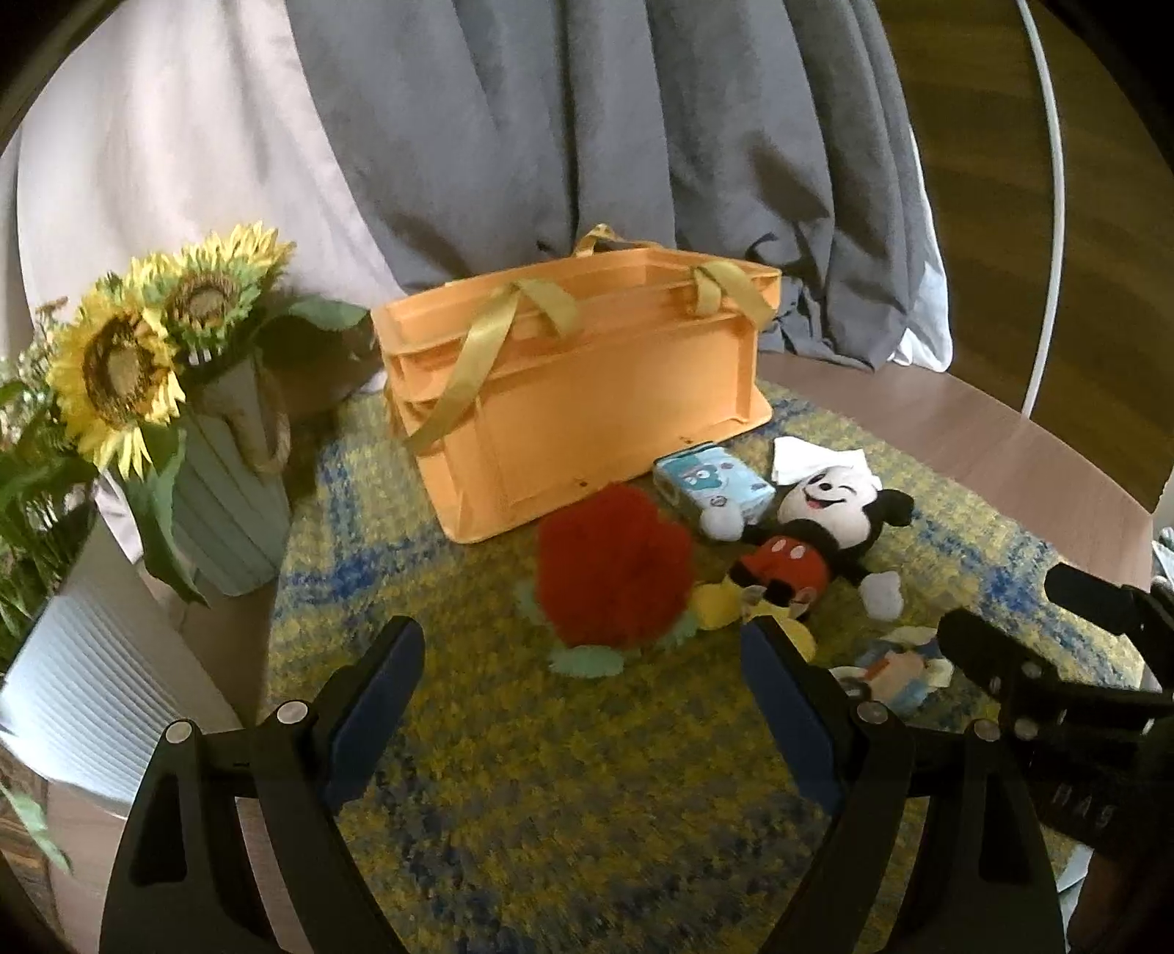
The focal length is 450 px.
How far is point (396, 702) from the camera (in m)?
0.09
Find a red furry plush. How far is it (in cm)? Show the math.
Location: (613, 564)
Endpoints: (612, 647), (617, 484)
Size in the image = sqrt((617 - 612)**2 + (647 - 484)**2) = 163 px
Real size ~ 7.5 cm
Depth = focal length * real size / size in the image = 450 * 7.5 / 163 = 20.7 cm
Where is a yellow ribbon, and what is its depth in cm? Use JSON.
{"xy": [491, 326], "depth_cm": 21.6}
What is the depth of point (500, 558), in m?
0.28
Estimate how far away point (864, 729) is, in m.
0.06
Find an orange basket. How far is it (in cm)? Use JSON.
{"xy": [564, 415], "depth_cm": 28.4}
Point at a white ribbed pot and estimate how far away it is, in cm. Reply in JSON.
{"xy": [230, 508], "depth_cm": 24.6}
